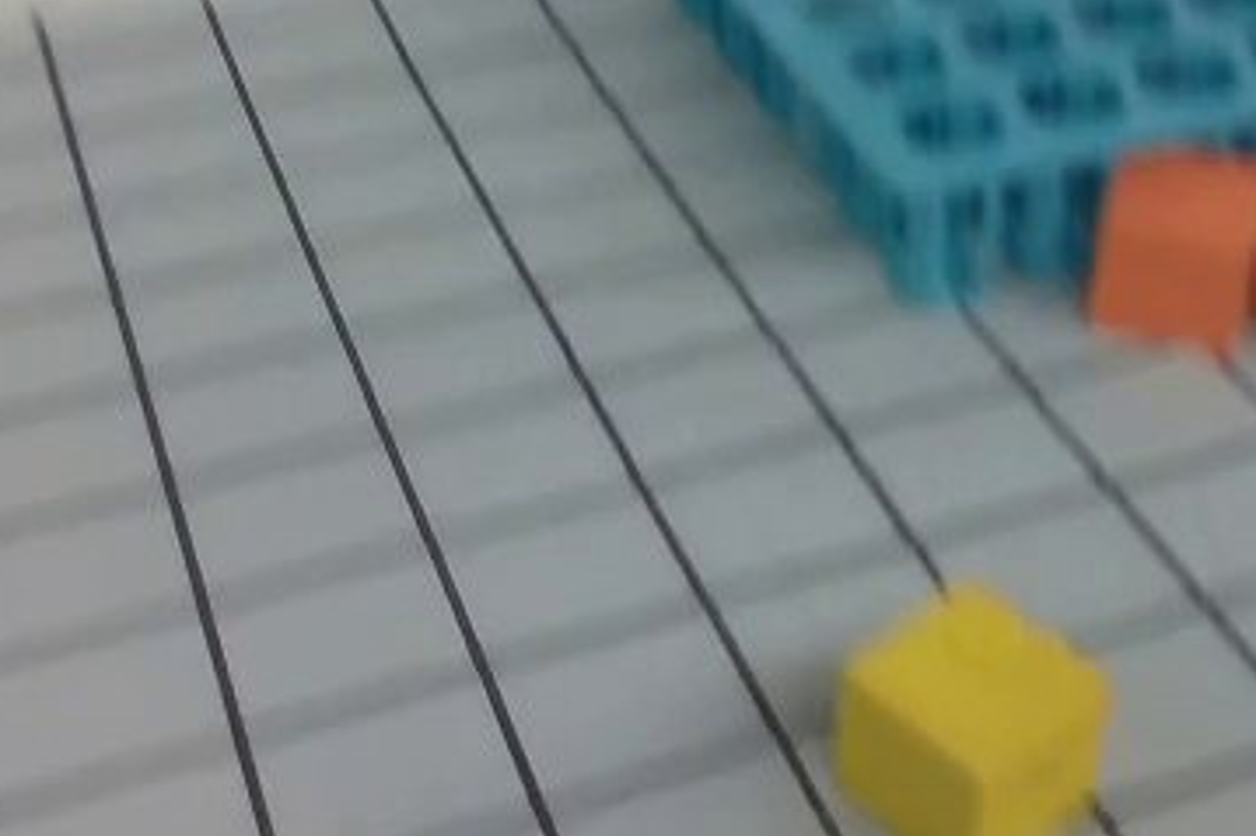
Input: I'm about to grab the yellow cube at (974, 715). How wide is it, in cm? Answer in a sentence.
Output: Edge to edge, the yellow cube at (974, 715) spans 4.6 centimetres.
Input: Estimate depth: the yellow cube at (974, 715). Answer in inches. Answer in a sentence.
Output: The distance between the lens and the yellow cube at (974, 715) is 14.1 inches.
